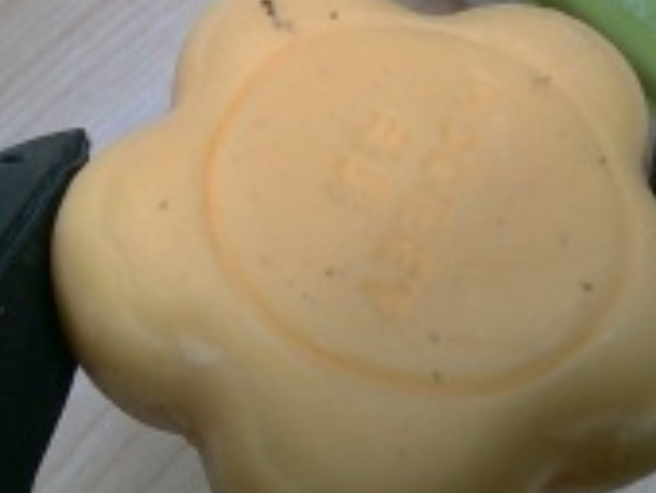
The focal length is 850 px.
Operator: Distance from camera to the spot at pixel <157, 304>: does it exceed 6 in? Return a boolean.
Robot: False
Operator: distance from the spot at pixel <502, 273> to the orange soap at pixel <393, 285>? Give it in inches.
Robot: 0.3
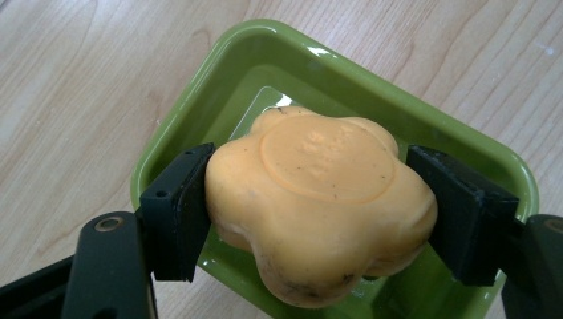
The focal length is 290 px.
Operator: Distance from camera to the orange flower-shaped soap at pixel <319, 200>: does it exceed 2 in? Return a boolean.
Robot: True
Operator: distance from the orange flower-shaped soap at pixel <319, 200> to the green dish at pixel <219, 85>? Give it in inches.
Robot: 2.8
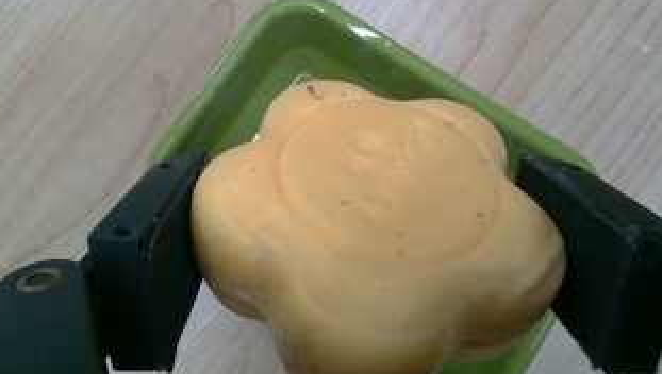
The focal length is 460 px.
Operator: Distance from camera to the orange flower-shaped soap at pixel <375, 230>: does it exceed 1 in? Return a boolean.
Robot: True
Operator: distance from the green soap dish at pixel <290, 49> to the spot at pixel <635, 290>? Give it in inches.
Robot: 5.0
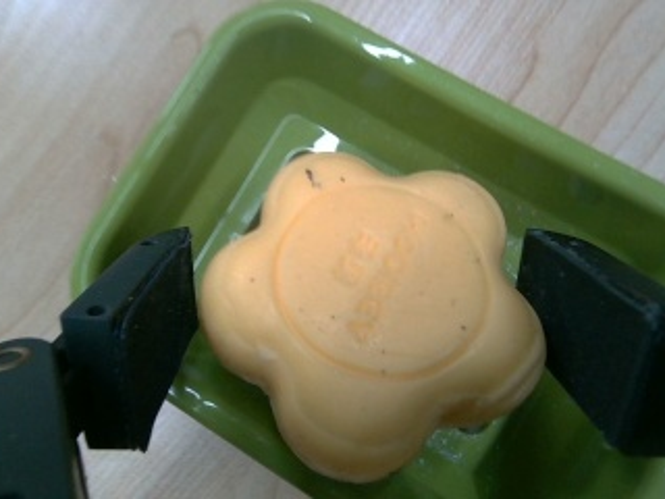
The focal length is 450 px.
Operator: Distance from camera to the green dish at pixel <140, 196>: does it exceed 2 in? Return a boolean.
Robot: True
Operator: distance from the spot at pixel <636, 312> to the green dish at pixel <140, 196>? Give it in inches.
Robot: 3.7
